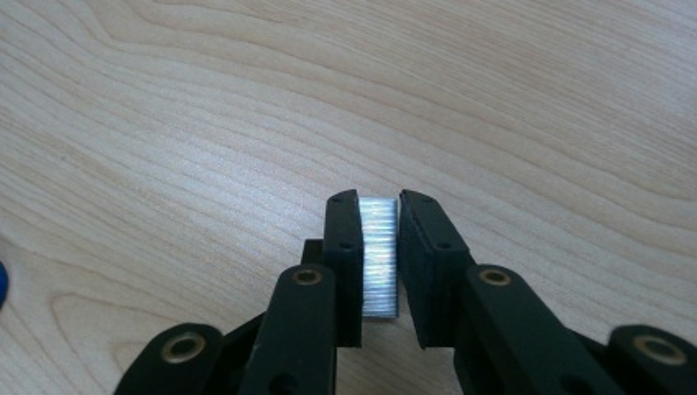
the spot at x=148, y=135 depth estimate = 13 cm
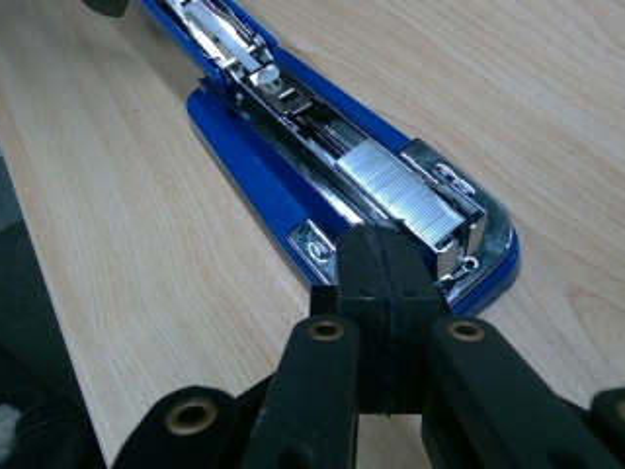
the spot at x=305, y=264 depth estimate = 12 cm
